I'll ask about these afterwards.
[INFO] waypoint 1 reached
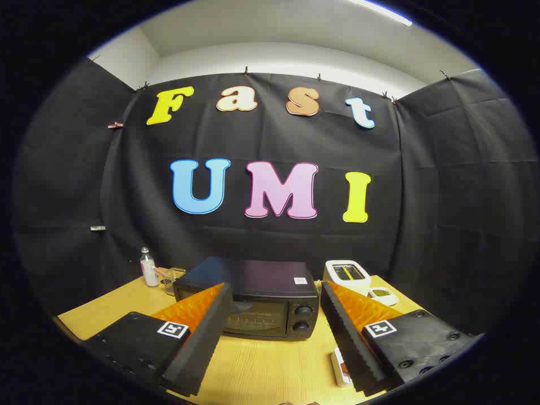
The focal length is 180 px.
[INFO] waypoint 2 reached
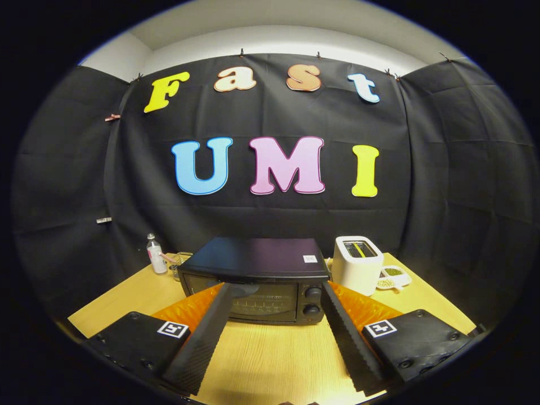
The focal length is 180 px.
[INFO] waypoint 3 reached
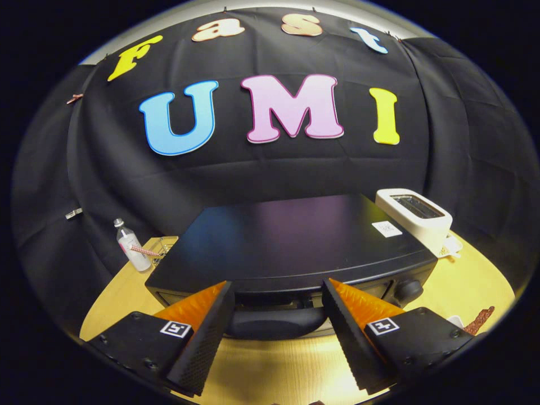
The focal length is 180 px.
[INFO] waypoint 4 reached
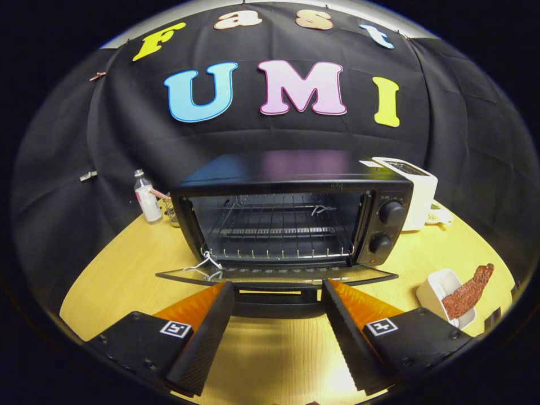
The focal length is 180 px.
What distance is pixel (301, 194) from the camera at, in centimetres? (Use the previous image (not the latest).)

72.3

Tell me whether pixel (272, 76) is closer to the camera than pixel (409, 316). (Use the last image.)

No

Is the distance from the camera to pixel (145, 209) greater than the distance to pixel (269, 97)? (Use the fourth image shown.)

No

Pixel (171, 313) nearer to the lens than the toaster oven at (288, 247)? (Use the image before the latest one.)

Yes

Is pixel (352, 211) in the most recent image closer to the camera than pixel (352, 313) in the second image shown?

No

